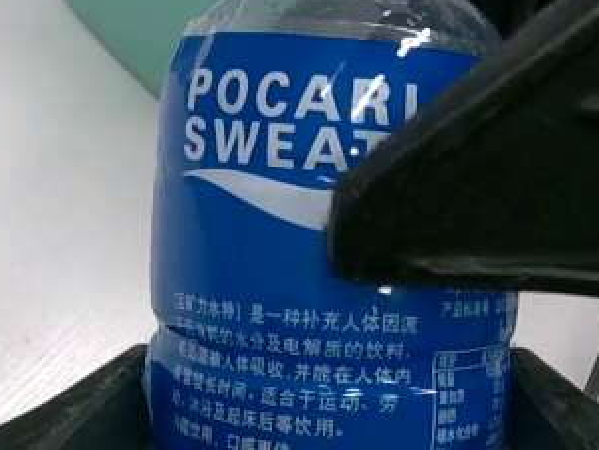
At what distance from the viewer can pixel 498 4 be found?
18.2 centimetres

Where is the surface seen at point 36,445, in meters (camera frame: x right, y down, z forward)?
(-0.032, 0.027, 0.097)

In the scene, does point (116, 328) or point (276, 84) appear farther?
point (116, 328)

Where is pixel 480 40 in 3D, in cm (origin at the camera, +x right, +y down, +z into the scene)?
(2.8, -2.8, 11.8)

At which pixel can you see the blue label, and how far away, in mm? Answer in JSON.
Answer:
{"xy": [320, 302], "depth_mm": 109}

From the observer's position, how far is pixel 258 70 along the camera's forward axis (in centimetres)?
11.2

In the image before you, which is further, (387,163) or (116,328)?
(116,328)

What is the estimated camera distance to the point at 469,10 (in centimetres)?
12.3

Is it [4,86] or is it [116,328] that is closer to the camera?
[116,328]

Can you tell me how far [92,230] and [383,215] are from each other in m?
0.36

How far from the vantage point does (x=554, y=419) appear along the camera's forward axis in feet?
0.33

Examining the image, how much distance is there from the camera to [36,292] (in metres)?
0.41

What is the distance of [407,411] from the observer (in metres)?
0.11

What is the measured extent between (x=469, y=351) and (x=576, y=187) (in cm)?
3.2

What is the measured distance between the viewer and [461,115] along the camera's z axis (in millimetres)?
90

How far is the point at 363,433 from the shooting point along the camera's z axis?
0.11 meters

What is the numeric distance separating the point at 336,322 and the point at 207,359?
22mm
